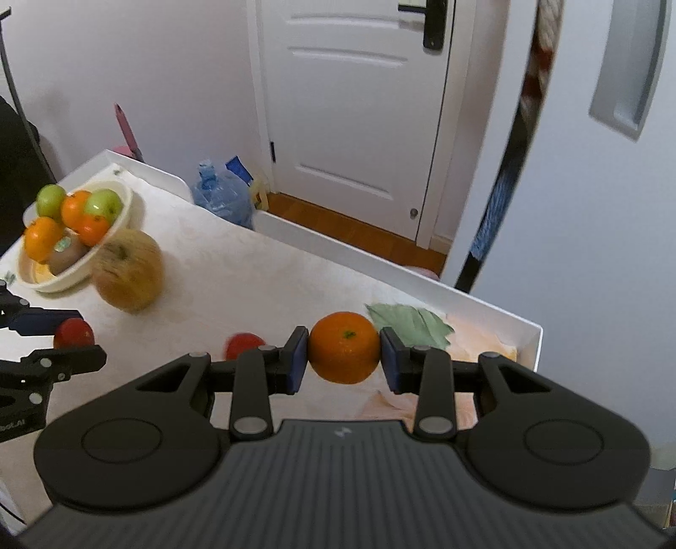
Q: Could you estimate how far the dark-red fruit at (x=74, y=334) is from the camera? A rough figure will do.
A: 14 centimeters
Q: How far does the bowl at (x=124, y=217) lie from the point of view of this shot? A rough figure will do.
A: 29 centimeters
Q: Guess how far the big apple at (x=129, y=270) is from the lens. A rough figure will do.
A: 21 centimeters
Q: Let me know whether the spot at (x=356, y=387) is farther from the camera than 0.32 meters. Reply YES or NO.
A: NO
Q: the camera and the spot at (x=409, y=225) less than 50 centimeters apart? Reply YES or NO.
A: NO
